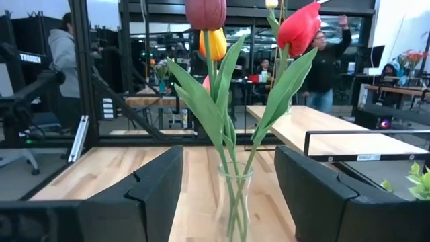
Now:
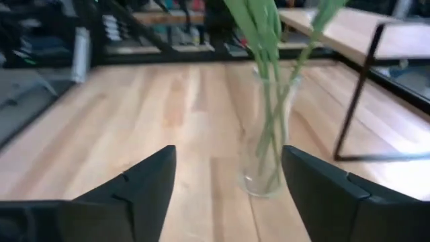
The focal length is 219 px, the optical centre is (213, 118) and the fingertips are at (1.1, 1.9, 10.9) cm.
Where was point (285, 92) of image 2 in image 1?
[242, 183]
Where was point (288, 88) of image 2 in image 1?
[244, 180]
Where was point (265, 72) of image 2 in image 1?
[226, 169]
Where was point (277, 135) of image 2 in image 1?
[240, 217]
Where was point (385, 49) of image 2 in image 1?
[317, 148]
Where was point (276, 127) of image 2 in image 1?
[239, 210]
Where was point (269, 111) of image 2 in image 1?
[232, 198]
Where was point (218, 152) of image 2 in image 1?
[194, 231]
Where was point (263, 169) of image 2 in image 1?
out of view
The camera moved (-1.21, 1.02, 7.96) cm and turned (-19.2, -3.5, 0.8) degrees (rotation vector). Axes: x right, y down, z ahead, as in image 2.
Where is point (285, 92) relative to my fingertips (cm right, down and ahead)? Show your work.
In image 1: (242, 183)
Lens distortion: small
With the camera's turn undone = (242, 183) rotated by (19.2, 3.5, -0.8) degrees = (255, 108)
Parallax in x = 255 − 285 = -30 px
Pixels from centre = 255 − 213 = 42 px
Depth = (focal length × move right − pixels from centre × move ahead) ÷ parallax = (219 × (-1.21) − 42 × 7.96) ÷ (-30) = (-264.99 − 334.32) ÷ (-30) = -599.31 ÷ (-30) = 20.0 cm
Right of the camera = (x − centre x) × depth ÷ focal length = (285 − 213) × 20.0 ÷ 219 = 6.6 cm
Down from the camera = (y − centre y) × depth ÷ focal length = (92 − 118) × 20.0 ÷ 219 = -2.4 cm
Offset = (right, down, depth) − fingertips = (6.6, -2.4, 20.0) − (1.1, 1.9, 10.9) = (5.5, -4.3, 9.1) cm
Would the fingertips close on that exact spot? no
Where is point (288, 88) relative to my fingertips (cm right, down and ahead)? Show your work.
In image 1: (244, 180)
Lens distortion: small
With the camera's turn undone = (244, 180) rotated by (19.2, 3.5, -0.8) degrees = (257, 105)
Parallax in x = 257 − 288 = -31 px
Pixels from centre = 257 − 213 = 44 px
Depth = (focal length × move right − pixels from centre × move ahead) ÷ parallax = (219 × (-1.21) − 44 × 7.96) ÷ (-31) = (-264.99 − 350.24) ÷ (-31) = -615.23 ÷ (-31) = 19.8 cm
Right of the camera = (x − centre x) × depth ÷ focal length = (288 − 213) × 19.8 ÷ 219 = 6.8 cm
Down from the camera = (y − centre y) × depth ÷ focal length = (88 − 118) × 19.8 ÷ 219 = -2.7 cm
Offset = (right, down, depth) − fingertips = (6.8, -2.7, 19.8) − (1.1, 1.9, 10.9) = (5.7, -4.6, 8.9) cm
Would the fingertips close on that exact spot? no
